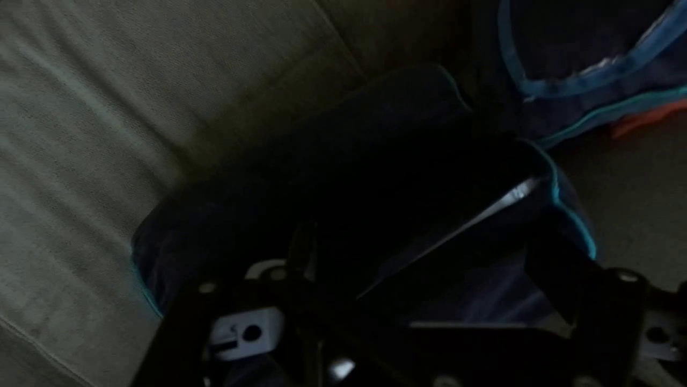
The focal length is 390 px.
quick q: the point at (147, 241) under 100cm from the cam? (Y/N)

Y.

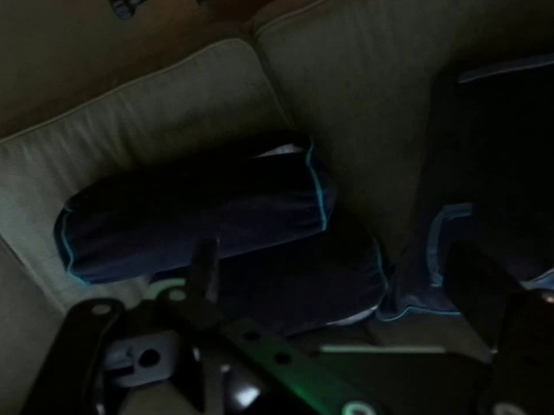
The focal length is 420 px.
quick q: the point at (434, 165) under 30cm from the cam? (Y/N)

N.

